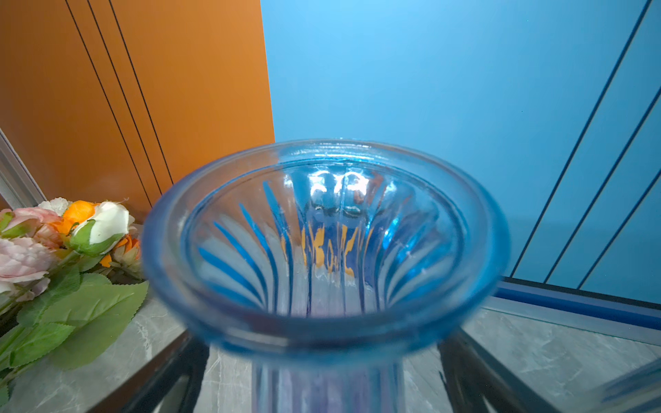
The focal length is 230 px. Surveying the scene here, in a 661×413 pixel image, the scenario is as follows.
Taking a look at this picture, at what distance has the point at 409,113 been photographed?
253 millimetres

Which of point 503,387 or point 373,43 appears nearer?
point 503,387

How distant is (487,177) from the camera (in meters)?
0.261

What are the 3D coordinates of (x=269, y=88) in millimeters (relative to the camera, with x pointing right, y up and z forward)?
(-64, 125, 281)

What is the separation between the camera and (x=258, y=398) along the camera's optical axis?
0.697 feet

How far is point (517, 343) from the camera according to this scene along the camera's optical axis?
9.94 inches

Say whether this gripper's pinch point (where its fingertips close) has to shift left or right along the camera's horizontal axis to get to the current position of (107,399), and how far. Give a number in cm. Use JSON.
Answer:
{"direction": "left", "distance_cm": 5.5}

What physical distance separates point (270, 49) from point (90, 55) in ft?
0.913

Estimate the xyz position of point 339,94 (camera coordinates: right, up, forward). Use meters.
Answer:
(0.019, 0.111, 0.263)

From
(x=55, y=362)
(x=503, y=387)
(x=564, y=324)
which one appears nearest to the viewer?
(x=503, y=387)

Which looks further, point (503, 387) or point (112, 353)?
point (112, 353)

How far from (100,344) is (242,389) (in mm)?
169

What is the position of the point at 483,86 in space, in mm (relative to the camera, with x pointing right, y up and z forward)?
(157, 103, 225)

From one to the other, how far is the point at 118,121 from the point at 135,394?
44.3 cm

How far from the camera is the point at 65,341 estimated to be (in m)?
0.233

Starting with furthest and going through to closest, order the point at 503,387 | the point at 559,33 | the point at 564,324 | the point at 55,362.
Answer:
the point at 564,324
the point at 55,362
the point at 559,33
the point at 503,387

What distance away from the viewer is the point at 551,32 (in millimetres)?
196

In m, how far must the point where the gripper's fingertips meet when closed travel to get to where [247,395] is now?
0.185

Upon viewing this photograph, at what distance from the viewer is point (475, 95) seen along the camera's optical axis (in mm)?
230

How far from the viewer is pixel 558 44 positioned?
19.8 cm

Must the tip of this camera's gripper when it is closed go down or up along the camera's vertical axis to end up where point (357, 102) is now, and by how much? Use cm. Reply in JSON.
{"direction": "up", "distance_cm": 15.3}

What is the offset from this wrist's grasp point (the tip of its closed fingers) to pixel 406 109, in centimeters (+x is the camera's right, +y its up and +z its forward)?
(9.2, 14.2, 15.8)

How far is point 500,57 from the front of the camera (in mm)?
212

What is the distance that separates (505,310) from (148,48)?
1.795 ft

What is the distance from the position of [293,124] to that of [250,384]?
26.8cm

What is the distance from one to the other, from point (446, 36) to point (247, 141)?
254mm

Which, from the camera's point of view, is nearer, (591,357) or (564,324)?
(591,357)
